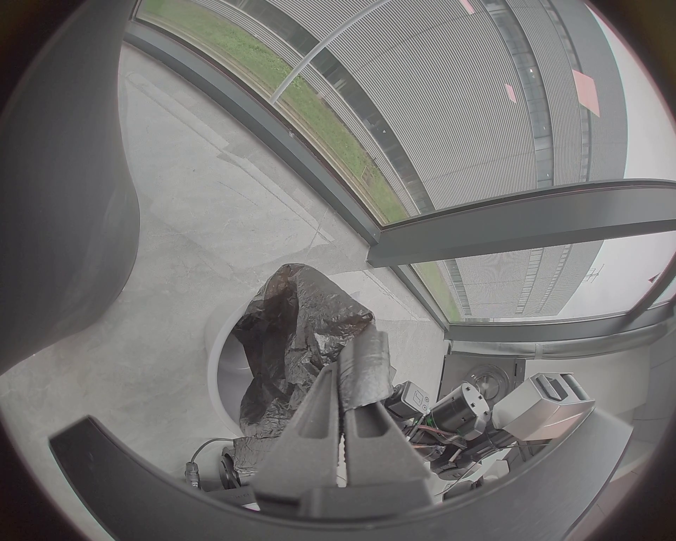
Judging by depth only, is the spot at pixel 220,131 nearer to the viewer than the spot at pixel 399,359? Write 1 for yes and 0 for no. 1
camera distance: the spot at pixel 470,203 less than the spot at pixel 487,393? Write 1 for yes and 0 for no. 1
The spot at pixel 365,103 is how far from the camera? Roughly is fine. 35 cm.
